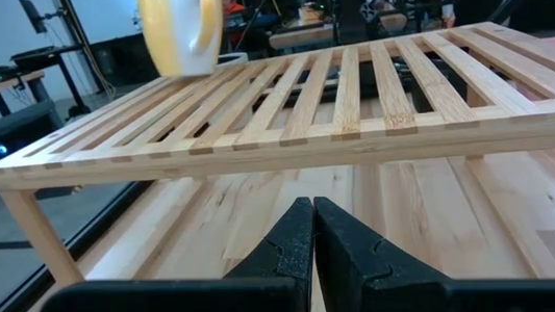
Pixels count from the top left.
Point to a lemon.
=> Not in this picture.
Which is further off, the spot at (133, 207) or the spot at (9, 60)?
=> The spot at (9, 60).
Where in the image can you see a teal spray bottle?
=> No teal spray bottle in view.
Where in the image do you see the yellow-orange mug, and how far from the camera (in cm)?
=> (178, 18), 33 centimeters
